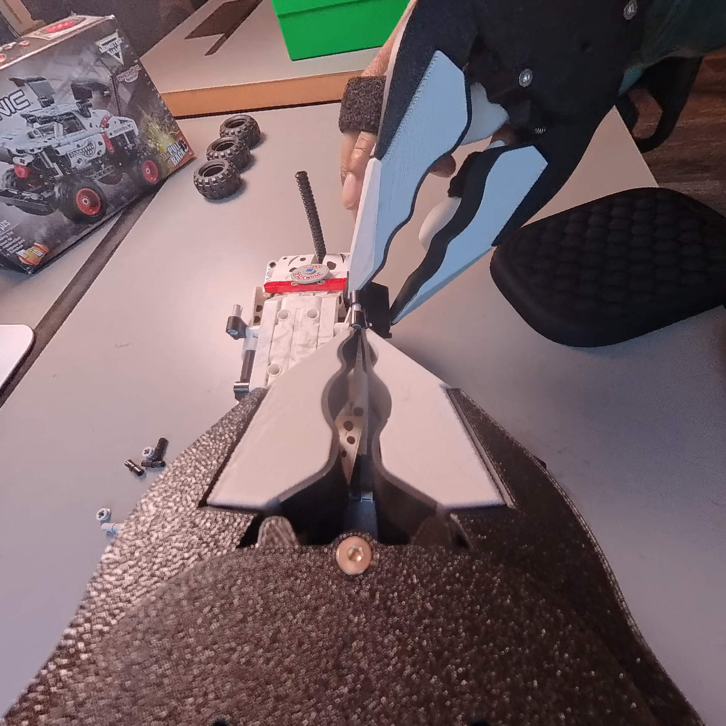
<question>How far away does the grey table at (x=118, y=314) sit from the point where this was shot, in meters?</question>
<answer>Somewhere near 0.308 meters.</answer>
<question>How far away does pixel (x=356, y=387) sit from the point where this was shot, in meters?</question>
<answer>Somewhere near 0.145 meters.</answer>
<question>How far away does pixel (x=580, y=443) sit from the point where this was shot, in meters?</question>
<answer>Somewhere near 0.194 meters.</answer>
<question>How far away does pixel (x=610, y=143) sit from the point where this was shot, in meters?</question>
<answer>Somewhere near 0.337 meters.</answer>
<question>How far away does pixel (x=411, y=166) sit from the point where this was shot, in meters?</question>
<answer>Somewhere near 0.130 meters.</answer>
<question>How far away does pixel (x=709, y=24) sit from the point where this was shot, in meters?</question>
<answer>Somewhere near 0.167 meters.</answer>
